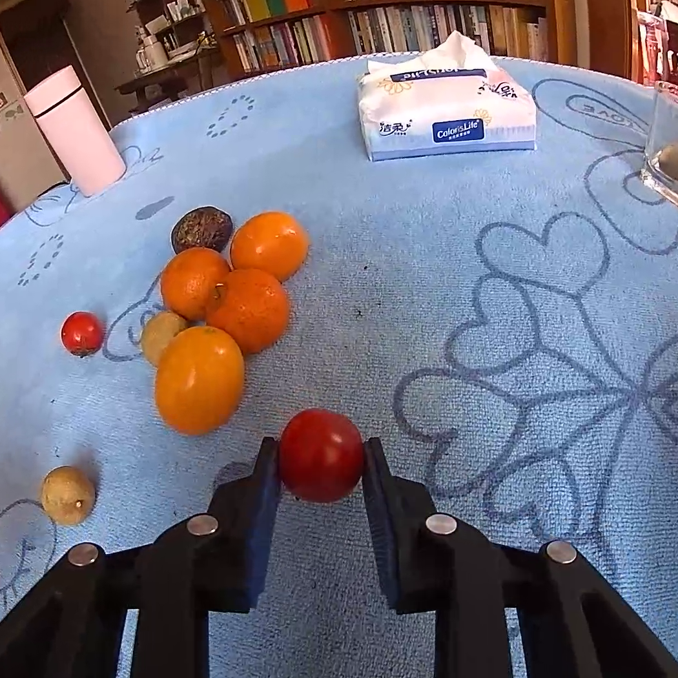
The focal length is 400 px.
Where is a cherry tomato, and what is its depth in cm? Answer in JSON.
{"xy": [320, 445], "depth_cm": 11.0}
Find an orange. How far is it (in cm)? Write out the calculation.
Location: (198, 387)
Endpoints: (199, 326), (199, 434)
Span in the image = 434 - 326 = 108 px
Physical span ~ 4.2 cm
Depth = focal length * physical span / span in the image = 400 * 4.2 / 108 = 15.6 cm
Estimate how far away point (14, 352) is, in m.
0.235
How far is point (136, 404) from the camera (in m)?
0.180
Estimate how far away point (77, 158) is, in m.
0.349
